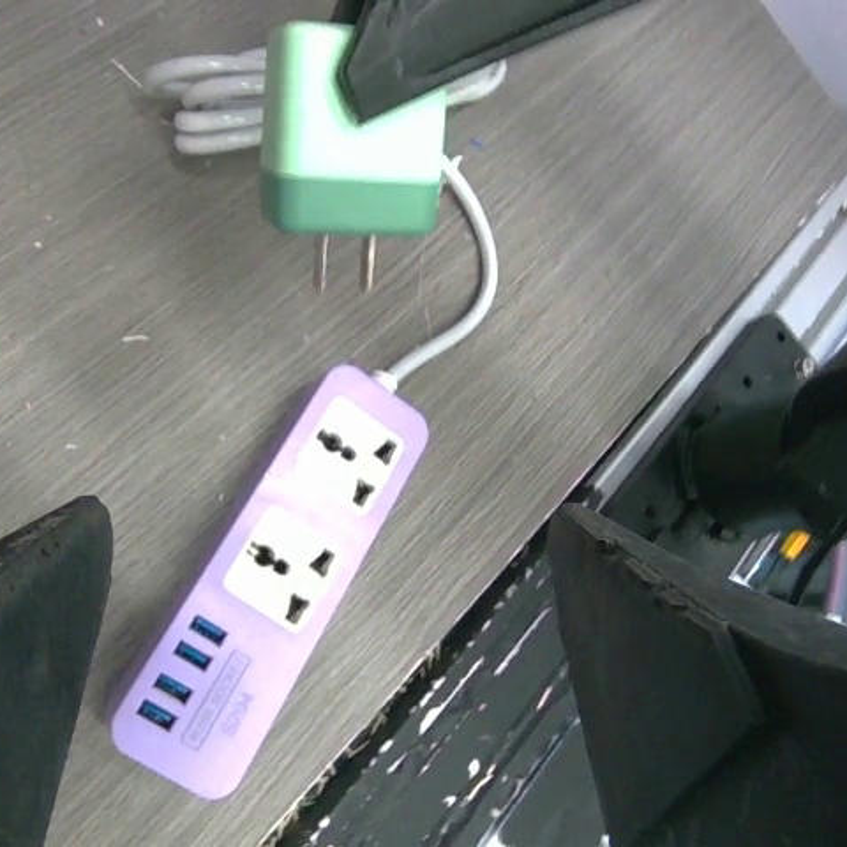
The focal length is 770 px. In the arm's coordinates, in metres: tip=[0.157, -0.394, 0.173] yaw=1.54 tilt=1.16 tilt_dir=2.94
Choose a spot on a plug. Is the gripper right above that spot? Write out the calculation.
Plug: pixel (353, 175)
Where the gripper would land: (197, 568)
Gap right in the picture ≈ 0.008 m
Gap up in the picture ≈ 0.080 m
Picture right, in the arm's axes = (cos(yaw), sin(yaw)) = (cos(1.54), sin(1.54)) = (0.031, 1.000)
Picture up, in the arm's axes = (-sin(yaw), cos(yaw)) = (-1.000, 0.031)
Move = gap right · picture right + gap up · picture up = 0.008 · (0.031, 1.000) + 0.080 · (-1.000, 0.031) = (-0.080, 0.010) m
Target = tip + move = (0.157, -0.394) + (-0.080, 0.010) = (0.077, -0.384) m
Length of the move = √((-0.080)² + 0.010²) = 0.081 m
Lined up (within 0.02 m)? 0.081 ≥ 0.02, so no
